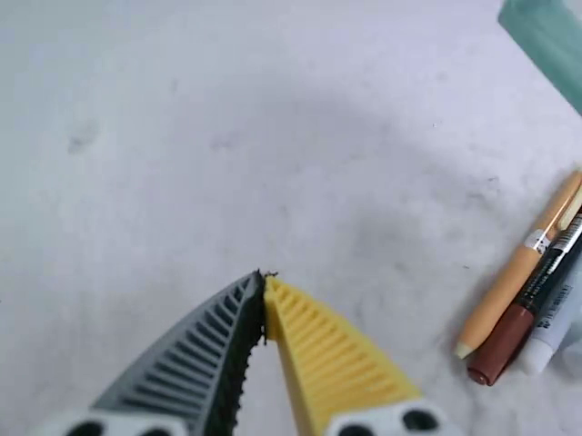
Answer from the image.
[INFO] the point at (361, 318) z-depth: 19 cm.
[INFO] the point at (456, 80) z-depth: 26 cm.
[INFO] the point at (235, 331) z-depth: 11 cm.
